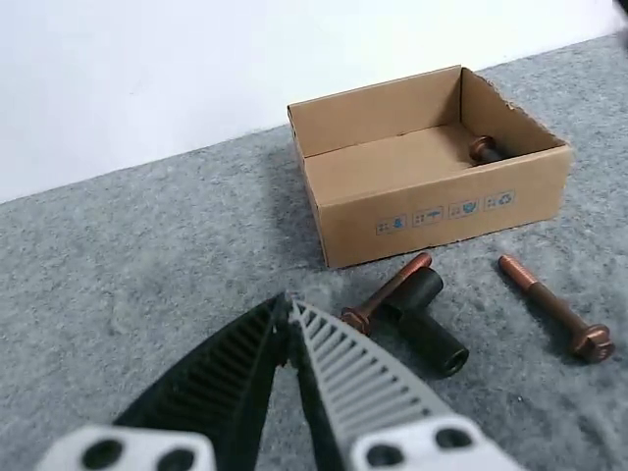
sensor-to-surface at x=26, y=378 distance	264 millimeters.
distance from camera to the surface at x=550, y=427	190 millimeters.
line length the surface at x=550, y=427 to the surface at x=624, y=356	53 millimeters.
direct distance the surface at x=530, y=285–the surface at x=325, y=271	119 millimeters.
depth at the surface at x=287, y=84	437 millimeters.
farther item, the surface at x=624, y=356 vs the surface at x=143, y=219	The surface at x=143, y=219.
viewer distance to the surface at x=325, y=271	285 millimeters.
